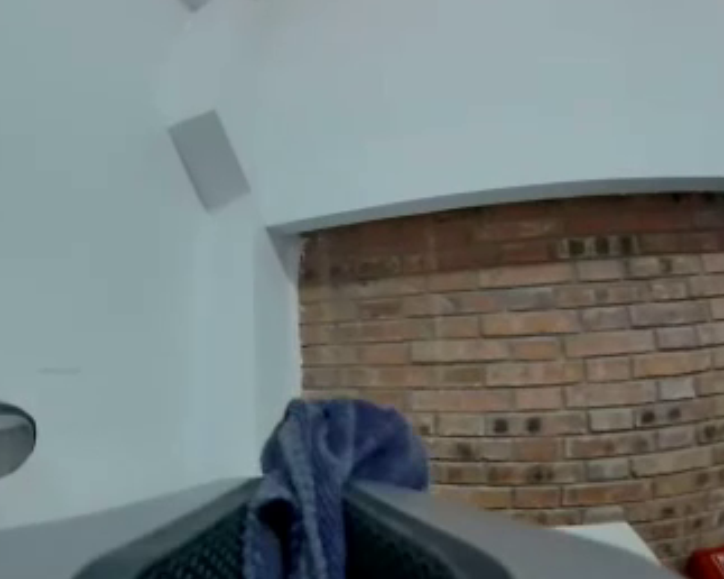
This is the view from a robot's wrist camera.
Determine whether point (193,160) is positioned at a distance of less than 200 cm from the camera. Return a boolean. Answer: True
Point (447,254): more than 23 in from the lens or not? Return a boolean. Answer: True
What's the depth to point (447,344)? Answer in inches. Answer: The depth is 32.6 in.
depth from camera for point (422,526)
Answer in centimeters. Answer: About 7.1 cm from the camera.
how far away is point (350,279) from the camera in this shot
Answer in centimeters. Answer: 92.0 cm, roughly.
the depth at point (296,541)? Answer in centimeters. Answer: Maybe 8.1 cm.
